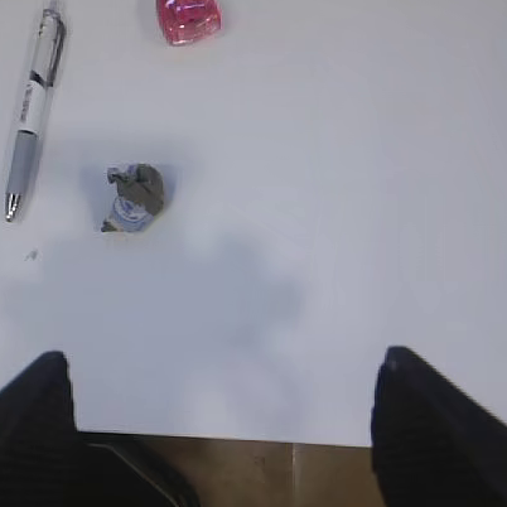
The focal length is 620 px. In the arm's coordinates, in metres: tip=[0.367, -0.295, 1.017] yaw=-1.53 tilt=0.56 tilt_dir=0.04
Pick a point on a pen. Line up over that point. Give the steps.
Pen: pixel (52, 27)
Where the gripper would land: (215, 336)
Error right in the picture ≈ -0.100 m
Error up in the picture ≈ 0.193 m
Picture right, in the arm's axes = (cos(yaw), sin(yaw)) = (cos(-1.53), sin(-1.53)) = (0.041, -0.999)
Picture up, in the arm's axes = (-sin(yaw), cos(yaw)) = (0.999, 0.041)
Move = error right × picture right + error up × picture up = -0.100 × (0.041, -0.999) + 0.193 × (0.999, 0.041) = (0.189, 0.108) m
New position = tip + move = (0.367, -0.295) + (0.189, 0.108) = (0.556, -0.187) m
Distance to move = √(0.189² + 0.108²) = 0.218 m
Lined up already (within 0.02 m)? 0.218 ≥ 0.02, so no
